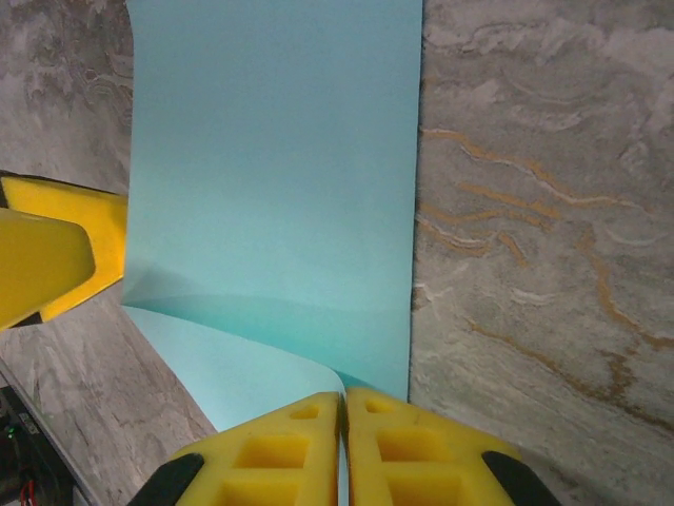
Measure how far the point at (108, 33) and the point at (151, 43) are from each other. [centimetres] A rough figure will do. approximately 6 centimeters
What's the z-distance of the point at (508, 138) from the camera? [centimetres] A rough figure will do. approximately 9 centimeters
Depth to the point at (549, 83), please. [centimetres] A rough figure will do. approximately 8 centimeters
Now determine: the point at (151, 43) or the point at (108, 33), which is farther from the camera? the point at (108, 33)
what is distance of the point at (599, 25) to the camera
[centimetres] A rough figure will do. approximately 7 centimeters
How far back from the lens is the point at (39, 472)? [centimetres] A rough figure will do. approximately 36 centimeters
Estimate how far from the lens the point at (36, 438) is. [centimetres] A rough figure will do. approximately 37 centimeters
